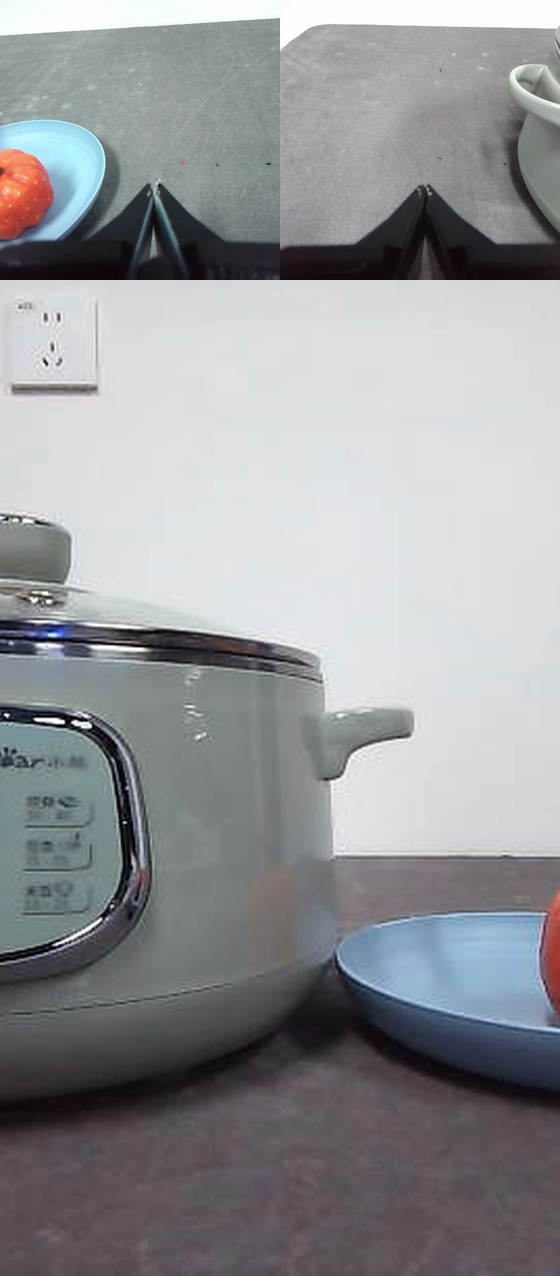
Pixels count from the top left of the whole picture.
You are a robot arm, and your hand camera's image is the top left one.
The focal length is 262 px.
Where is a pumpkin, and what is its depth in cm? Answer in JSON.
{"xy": [4, 194], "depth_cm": 20.0}
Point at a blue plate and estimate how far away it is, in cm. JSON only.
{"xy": [83, 151], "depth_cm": 30.2}
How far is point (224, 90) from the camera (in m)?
0.402
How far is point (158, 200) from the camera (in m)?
0.108
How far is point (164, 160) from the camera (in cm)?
29.4
